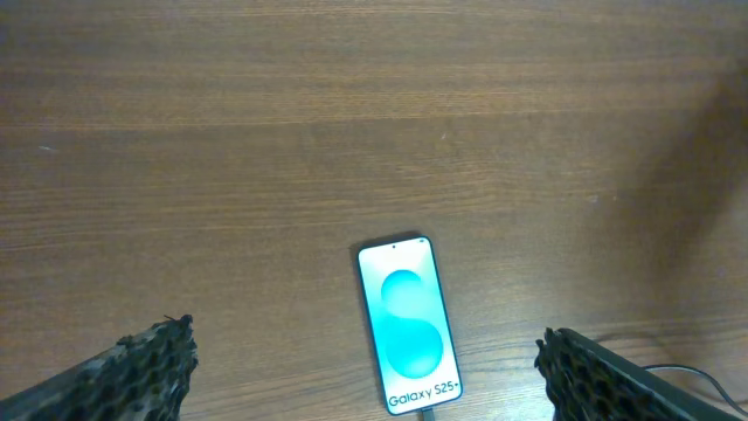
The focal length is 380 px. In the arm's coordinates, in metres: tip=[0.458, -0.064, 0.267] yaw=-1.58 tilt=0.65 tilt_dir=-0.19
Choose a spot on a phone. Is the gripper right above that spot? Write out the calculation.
Phone: at (416, 358)
Going straight down, the gripper lands at: (332, 298)
Gap right in the image ≈ 0.082 m
Gap up in the image ≈ -0.055 m
Image right, in the arm's axes = (cos(yaw), sin(yaw)) = (cos(-1.58), sin(-1.58)) = (-0.009, -1.000)
Image up, in the arm's axes = (-sin(yaw), cos(yaw)) = (1.000, -0.009)
Move = gap right × image right + gap up × image up = 0.082 × (-0.009, -1.000) + (-0.055) × (1.000, -0.009) = (-0.056, -0.082) m
New position = tip + move = (0.458, -0.064) + (-0.056, -0.082) = (0.402, -0.146) m
Distance to move = √((-0.056)² + (-0.082)²) = 0.099 m
Lined up (within 0.02 m)? 0.099 ≥ 0.02, so no
